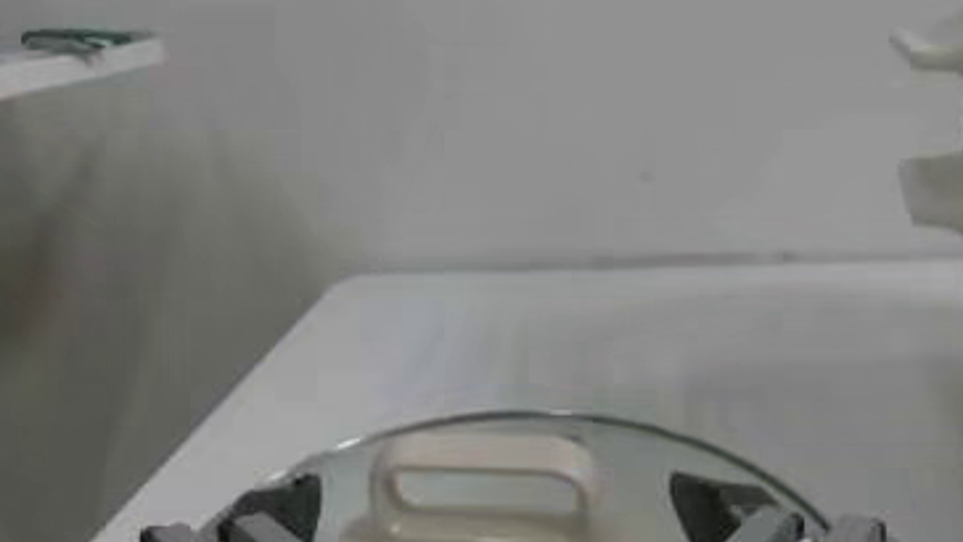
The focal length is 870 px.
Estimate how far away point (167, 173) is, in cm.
74.8
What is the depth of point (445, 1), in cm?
65.5
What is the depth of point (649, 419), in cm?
45.8
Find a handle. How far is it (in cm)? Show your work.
Pixel: (453, 456)
Opposite edges: (371, 483), (598, 496)
Apparent span = √((598 − 371)² + (496 − 483)²) = 227 px
True span ≈ 8.4 cm
Depth = focal length × true span / apparent span = 870 × 8.4 / 227 = 32.2 cm
